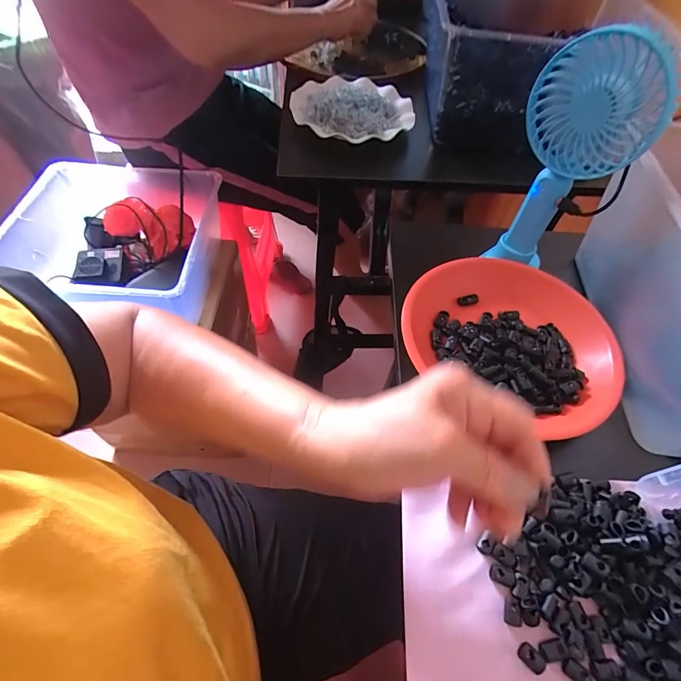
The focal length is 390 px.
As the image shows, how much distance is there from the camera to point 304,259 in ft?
5.118

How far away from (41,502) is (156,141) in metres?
0.797

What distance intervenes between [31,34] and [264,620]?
1.332m

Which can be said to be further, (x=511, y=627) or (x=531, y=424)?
(x=511, y=627)

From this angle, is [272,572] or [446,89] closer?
[272,572]

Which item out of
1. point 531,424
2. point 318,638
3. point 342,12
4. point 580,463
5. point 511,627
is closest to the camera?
point 531,424

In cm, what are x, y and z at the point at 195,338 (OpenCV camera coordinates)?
(-11.6, -0.1, 31.3)

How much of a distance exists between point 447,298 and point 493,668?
296mm

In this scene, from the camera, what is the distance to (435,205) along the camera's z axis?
68.2 cm

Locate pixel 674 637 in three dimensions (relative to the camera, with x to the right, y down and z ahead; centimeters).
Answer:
(20.4, 18.1, 23.8)

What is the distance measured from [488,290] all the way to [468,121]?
0.306m

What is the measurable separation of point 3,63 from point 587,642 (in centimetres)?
146.7

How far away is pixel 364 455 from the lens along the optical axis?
0.656 feet

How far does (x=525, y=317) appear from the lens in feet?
1.294

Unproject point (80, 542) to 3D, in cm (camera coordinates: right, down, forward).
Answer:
(-11.9, 9.2, 17.8)

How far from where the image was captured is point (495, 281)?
40.8cm

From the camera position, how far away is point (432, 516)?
0.285 m

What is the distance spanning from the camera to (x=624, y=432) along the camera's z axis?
342 millimetres

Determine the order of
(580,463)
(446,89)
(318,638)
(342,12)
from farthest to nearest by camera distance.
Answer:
(342,12)
(446,89)
(318,638)
(580,463)

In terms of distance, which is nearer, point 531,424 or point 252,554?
point 531,424

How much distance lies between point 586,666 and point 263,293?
47.50 inches

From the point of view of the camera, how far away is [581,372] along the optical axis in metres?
0.354

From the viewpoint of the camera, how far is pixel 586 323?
14.77 inches
